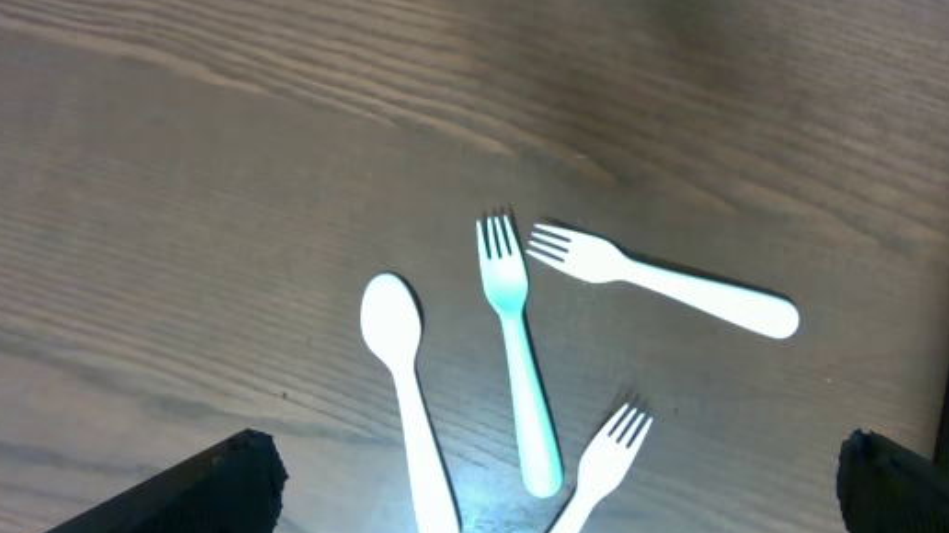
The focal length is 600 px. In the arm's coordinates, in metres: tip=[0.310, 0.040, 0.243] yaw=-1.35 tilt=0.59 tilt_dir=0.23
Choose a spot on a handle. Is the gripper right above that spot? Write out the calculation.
Handle: pixel (541, 465)
Where the gripper would land: (552, 370)
Offset right in the picture ~ -0.006 m
Offset up in the picture ~ -0.053 m
Picture right, in the arm's axes = (cos(yaw), sin(yaw)) = (cos(-1.35), sin(-1.35)) = (0.219, -0.976)
Picture up, in the arm's axes = (-sin(yaw), cos(yaw)) = (0.976, 0.219)
Move = offset right * picture right + offset up * picture up = -0.006 * (0.219, -0.976) + (-0.053) * (0.976, 0.219) = (-0.053, -0.006) m
Goal = tip + move = (0.310, 0.040) + (-0.053, -0.006) = (0.257, 0.034) m
Distance to move = sqrt((-0.053)**2 + (-0.006)**2) = 0.053 m
Lined up (within 0.02 m)? 0.053 >= 0.02, so no
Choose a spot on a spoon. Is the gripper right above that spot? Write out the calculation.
Spoon: pixel (390, 318)
Where the gripper would land: (552, 370)
Offset right in the picture ~ -0.095 m
Offset up in the picture ~ 0.029 m
Picture right, in the arm's axes = (cos(yaw), sin(yaw)) = (cos(-1.35), sin(-1.35)) = (0.219, -0.976)
Picture up, in the arm's axes = (-sin(yaw), cos(yaw)) = (0.976, 0.219)
Move = offset right * picture right + offset up * picture up = -0.095 * (0.219, -0.976) + 0.029 * (0.976, 0.219) = (0.007, 0.099) m
Goal = tip + move = (0.310, 0.040) + (0.007, 0.099) = (0.317, 0.139) m
Distance to move = sqrt(0.007**2 + 0.099**2) = 0.099 m
Lined up (within 0.02 m)? 0.099 >= 0.02, so no
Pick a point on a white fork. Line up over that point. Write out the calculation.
White fork: pixel (582, 254)
Where the gripper would land: (552, 370)
Offset right in the picture ~ 0.016 m
Offset up in the picture ~ 0.067 m
Picture right, in the arm's axes = (cos(yaw), sin(yaw)) = (cos(-1.35), sin(-1.35)) = (0.219, -0.976)
Picture up, in the arm's axes = (-sin(yaw), cos(yaw)) = (0.976, 0.219)
Move = offset right * picture right + offset up * picture up = 0.016 * (0.219, -0.976) + 0.067 * (0.976, 0.219) = (0.069, -0.001) m
Goal = tip + move = (0.310, 0.040) + (0.069, -0.001) = (0.379, 0.039) m
Distance to move = sqrt(0.069**2 + (-0.001)**2) = 0.069 m
Already lined up (within 0.02 m)? 0.069 >= 0.02, so no
